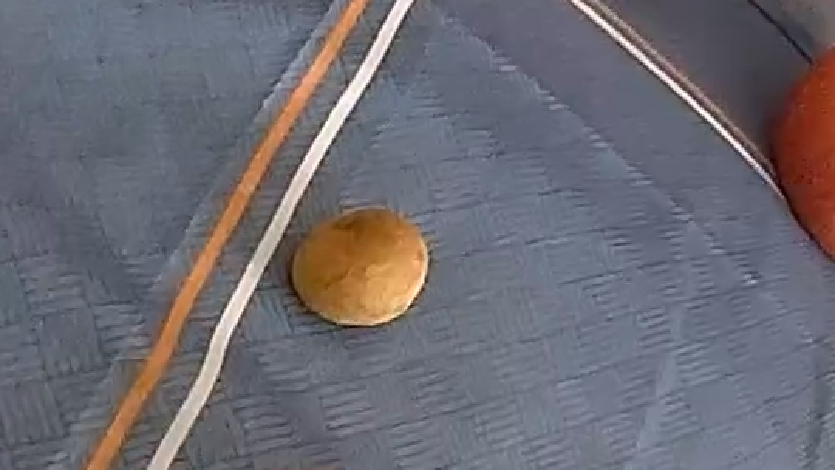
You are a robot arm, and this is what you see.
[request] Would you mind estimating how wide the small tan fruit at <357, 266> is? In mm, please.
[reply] 27 millimetres
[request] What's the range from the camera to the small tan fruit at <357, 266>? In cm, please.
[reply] 18.3 centimetres
